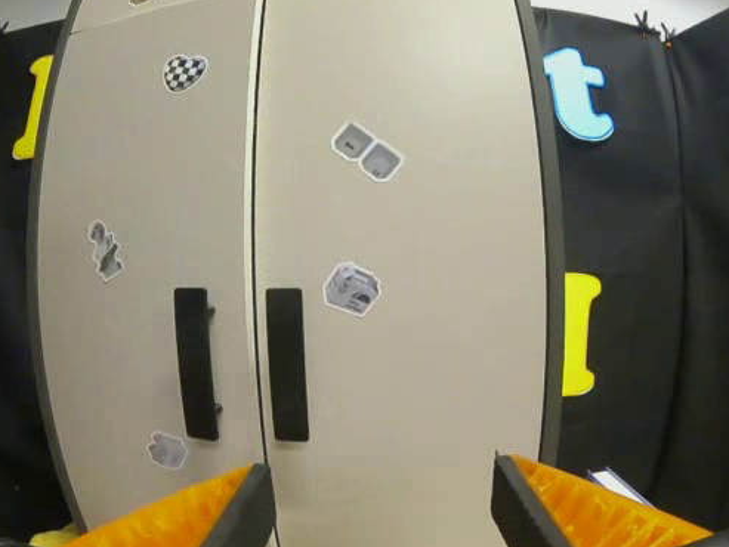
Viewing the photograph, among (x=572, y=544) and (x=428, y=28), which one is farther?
(x=428, y=28)

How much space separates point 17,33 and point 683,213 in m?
1.859

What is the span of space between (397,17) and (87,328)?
1.391 ft

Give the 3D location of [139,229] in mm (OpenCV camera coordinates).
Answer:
(-185, -39, 358)

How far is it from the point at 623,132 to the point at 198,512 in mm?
1234

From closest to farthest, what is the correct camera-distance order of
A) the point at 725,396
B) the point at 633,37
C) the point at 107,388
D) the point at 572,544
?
the point at 572,544 → the point at 107,388 → the point at 725,396 → the point at 633,37

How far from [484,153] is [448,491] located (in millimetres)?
335

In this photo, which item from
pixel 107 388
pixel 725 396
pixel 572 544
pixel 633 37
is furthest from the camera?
pixel 633 37

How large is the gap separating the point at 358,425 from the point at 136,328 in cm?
20.4

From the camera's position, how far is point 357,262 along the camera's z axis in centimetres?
37.0

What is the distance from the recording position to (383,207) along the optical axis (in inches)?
14.63

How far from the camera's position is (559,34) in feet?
3.365

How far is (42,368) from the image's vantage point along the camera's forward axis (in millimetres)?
371

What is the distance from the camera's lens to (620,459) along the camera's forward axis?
100.1cm

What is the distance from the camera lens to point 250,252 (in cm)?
36.0

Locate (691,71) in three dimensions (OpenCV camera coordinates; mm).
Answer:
(897, -615, 960)

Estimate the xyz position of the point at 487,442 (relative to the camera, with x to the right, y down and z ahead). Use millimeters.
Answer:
(105, 167, 378)

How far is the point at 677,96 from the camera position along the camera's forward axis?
3.358 ft

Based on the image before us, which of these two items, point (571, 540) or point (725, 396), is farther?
point (725, 396)

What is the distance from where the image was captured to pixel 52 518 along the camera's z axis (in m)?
0.840

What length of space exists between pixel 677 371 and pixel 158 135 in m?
1.253

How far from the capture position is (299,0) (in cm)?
37.7
